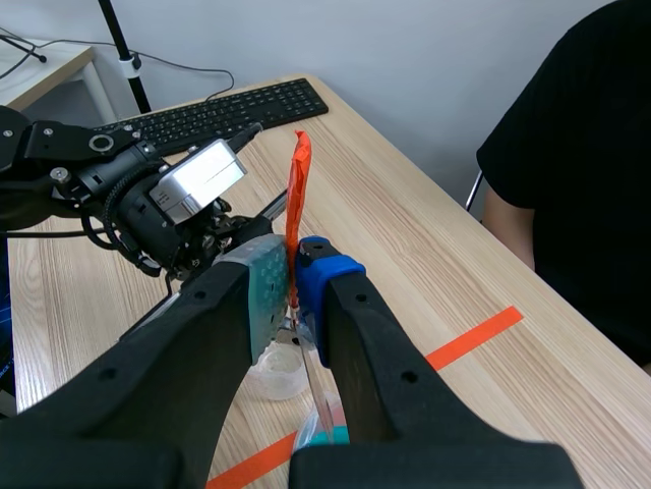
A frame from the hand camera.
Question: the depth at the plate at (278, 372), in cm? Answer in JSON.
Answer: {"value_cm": 43.3}

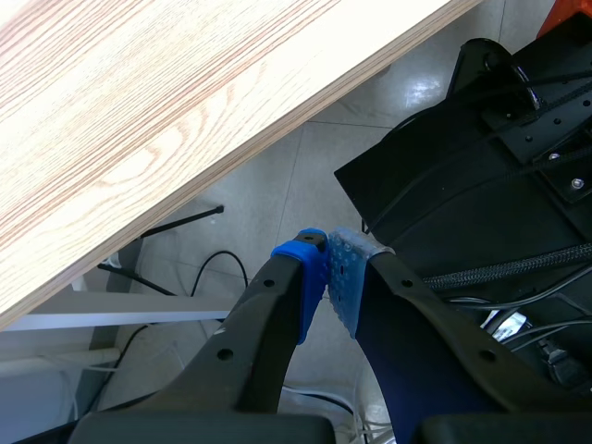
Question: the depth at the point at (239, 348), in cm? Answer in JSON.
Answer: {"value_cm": 6.6}

